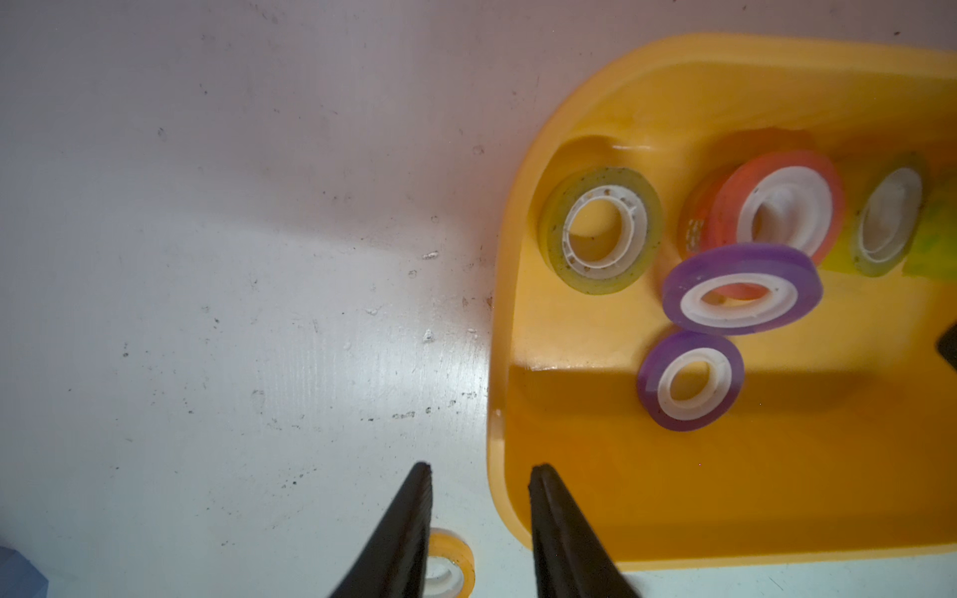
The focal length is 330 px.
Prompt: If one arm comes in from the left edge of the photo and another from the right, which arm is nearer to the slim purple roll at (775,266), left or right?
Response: Right.

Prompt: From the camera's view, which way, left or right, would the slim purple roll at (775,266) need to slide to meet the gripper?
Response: Left.

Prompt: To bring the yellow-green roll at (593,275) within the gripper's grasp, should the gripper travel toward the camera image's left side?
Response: No.

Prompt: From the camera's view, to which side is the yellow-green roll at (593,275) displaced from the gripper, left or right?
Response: Right.

